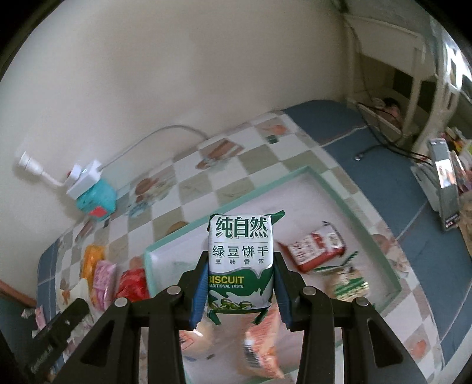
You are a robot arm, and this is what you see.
Estimate the camera's range to the red-and-white packet at (317,247). Give it in cm.
=> 19.9cm.
Tell me which of the green-and-white mung bean biscuit pack at (239,260) and the green packet at (348,282) sits nearer to the lens.
=> The green-and-white mung bean biscuit pack.
Check whether the width of the green-and-white mung bean biscuit pack at (239,260) is under 7cm.
=> Yep.
What distance separates the red-and-white packet at (317,247) from the green-and-white mung bean biscuit pack at (239,260)? Give it in cm.
=> 13.4cm.
